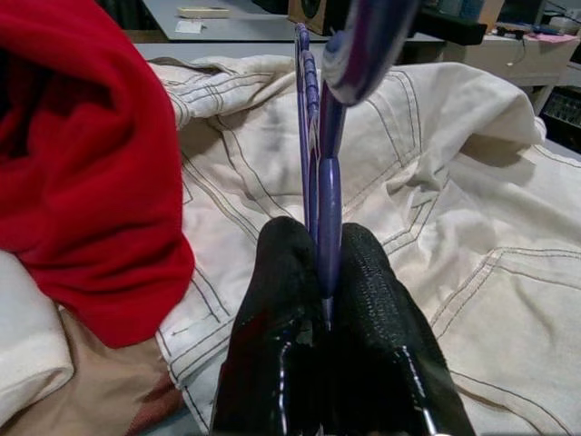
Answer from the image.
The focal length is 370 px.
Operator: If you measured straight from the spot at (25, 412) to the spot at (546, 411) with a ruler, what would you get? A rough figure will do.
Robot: 0.21 m.
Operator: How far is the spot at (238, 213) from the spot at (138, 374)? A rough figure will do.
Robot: 0.12 m.
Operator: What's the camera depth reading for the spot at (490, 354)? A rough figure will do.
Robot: 0.18 m.
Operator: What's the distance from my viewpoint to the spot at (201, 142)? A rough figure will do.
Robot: 0.28 m.
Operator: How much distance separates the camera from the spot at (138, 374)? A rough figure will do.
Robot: 0.16 m.
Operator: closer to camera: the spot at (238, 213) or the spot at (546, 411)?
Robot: The spot at (546, 411).
